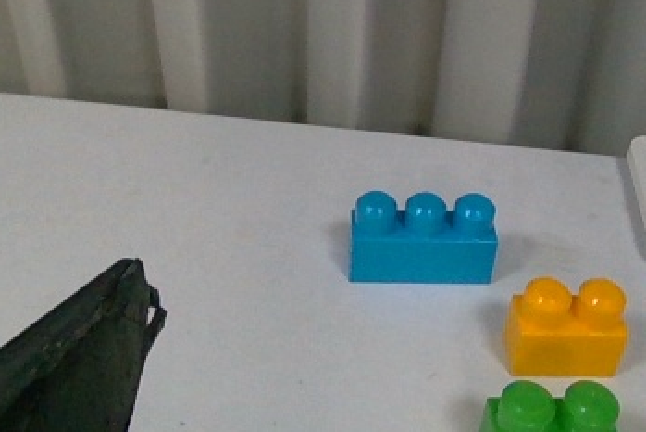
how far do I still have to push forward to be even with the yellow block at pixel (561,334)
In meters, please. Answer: 0.234m.
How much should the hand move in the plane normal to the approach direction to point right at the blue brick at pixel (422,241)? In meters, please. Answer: 0.019m to the right; 0.226m down.
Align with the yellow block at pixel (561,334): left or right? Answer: Right.
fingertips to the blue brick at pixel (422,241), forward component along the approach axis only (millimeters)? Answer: 309mm.
